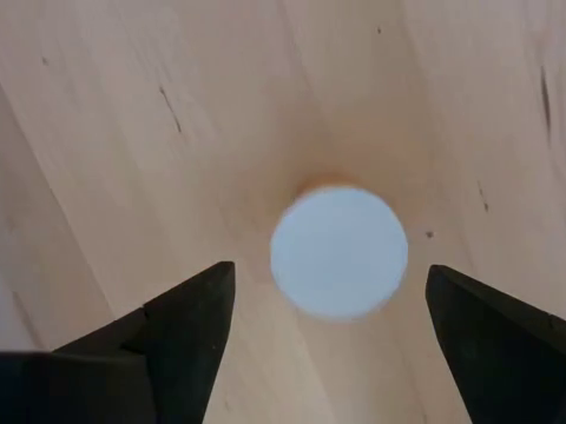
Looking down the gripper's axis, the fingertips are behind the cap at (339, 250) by 0.012 m.
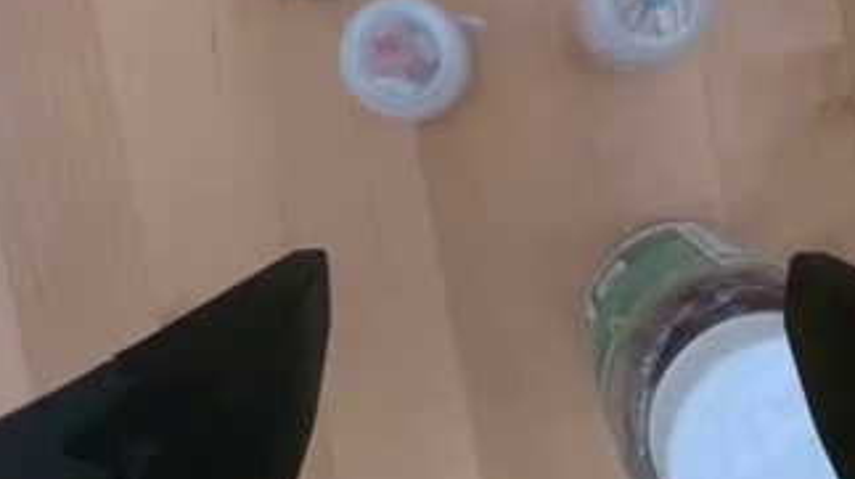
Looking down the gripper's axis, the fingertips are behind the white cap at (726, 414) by 0.040 m.
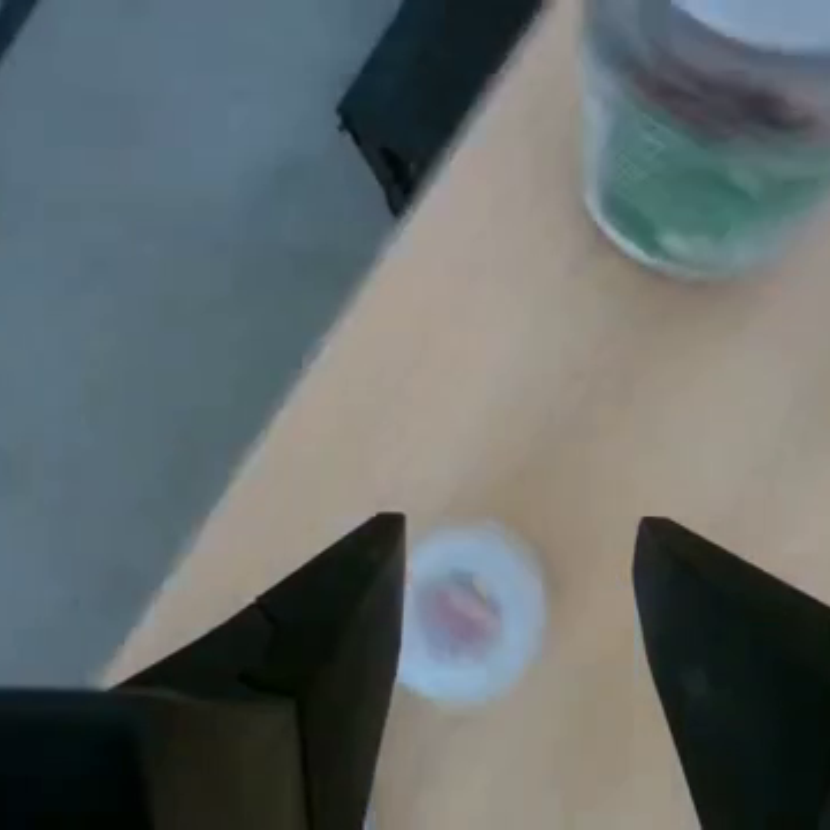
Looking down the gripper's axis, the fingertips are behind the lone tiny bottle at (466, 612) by 0.069 m.
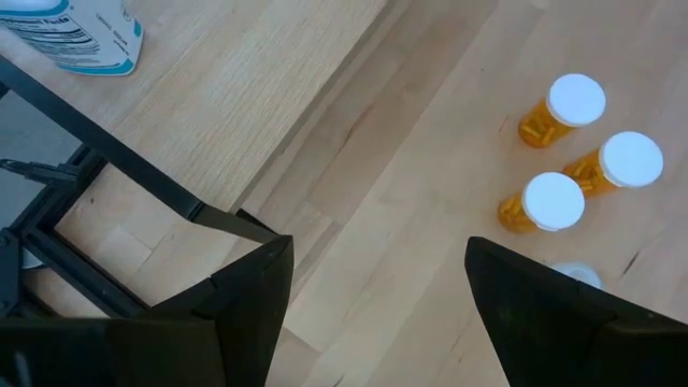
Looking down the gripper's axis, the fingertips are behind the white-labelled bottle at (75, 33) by 0.091 m.
